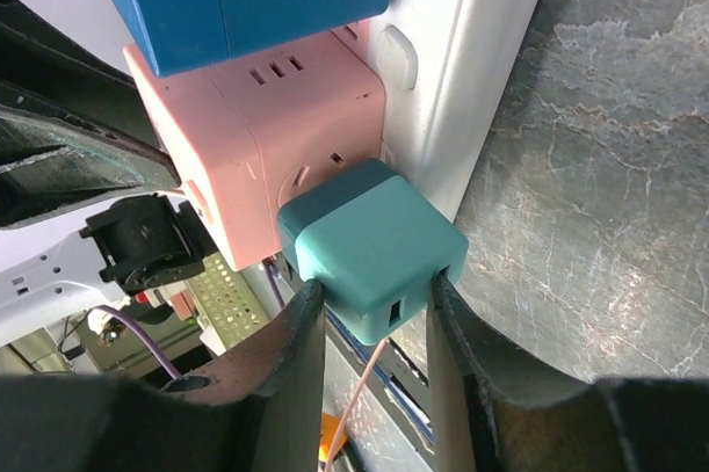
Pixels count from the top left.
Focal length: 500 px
To be horizontally centred in the wrist-camera photo, does the blue cube at pixel (215,4) need to move right or left?
Right

Horizontally in the photo, is the path from the teal plug to the blue cube at pixel (215,4) to the right or to the left?
Left

If the robot picked up the blue cube at pixel (215,4) and carried it over to the teal plug, would it move up or down in the image?
Down

